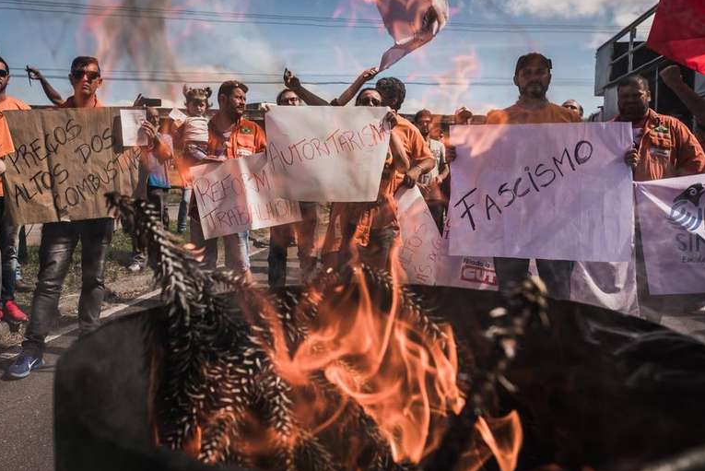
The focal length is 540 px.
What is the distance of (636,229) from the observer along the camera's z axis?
405 cm

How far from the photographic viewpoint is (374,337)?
169 cm

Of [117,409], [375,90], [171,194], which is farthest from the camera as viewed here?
[171,194]

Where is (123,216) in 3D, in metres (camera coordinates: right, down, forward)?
(-0.52, -0.04, 1.22)

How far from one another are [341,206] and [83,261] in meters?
1.86

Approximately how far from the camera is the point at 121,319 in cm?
138

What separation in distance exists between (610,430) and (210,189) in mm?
3288

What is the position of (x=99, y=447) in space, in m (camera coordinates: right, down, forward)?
(-0.44, 0.36, 0.92)

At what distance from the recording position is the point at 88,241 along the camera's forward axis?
3.60 metres

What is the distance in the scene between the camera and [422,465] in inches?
46.7

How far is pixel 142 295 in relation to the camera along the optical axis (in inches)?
217

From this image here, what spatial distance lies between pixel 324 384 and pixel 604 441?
2.43 feet

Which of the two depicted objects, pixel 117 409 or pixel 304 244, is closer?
pixel 117 409

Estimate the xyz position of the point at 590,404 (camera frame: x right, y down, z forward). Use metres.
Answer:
(0.62, 0.44, 1.40)

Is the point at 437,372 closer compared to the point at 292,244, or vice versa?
the point at 437,372

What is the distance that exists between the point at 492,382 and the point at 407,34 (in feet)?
5.91

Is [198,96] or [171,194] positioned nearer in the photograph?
[198,96]

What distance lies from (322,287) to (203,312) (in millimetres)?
459

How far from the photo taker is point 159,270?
1.25 metres

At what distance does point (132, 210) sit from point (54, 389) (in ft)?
1.35

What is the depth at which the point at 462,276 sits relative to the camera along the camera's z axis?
424 centimetres

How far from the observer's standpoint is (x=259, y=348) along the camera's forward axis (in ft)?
4.86

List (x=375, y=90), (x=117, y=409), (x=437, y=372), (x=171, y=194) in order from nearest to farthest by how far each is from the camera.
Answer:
(x=117, y=409), (x=437, y=372), (x=375, y=90), (x=171, y=194)
